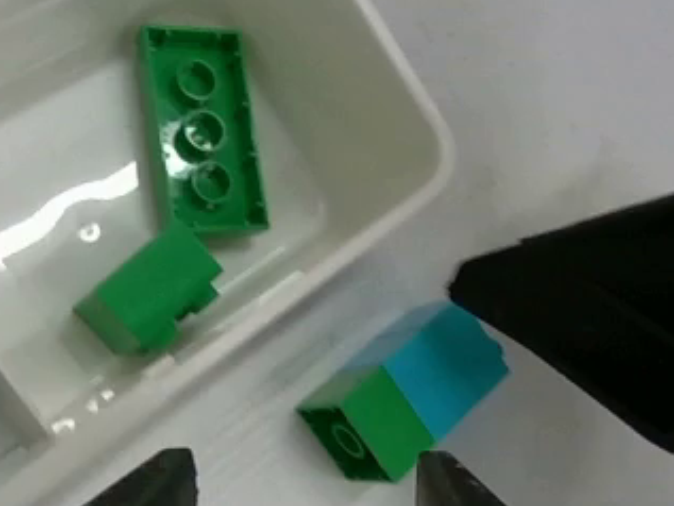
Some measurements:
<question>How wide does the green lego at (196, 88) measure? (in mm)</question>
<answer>Approximately 33 millimetres.</answer>
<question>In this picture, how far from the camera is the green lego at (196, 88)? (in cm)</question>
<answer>25.7 centimetres, roughly.</answer>
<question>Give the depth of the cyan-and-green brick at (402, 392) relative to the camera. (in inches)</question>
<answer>Estimated at 10.1 inches.</answer>
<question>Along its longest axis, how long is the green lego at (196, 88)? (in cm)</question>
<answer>Roughly 6.3 centimetres at its longest.</answer>
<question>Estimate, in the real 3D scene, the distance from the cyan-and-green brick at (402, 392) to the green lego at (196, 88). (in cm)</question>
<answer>I'd say 11.4 centimetres.</answer>
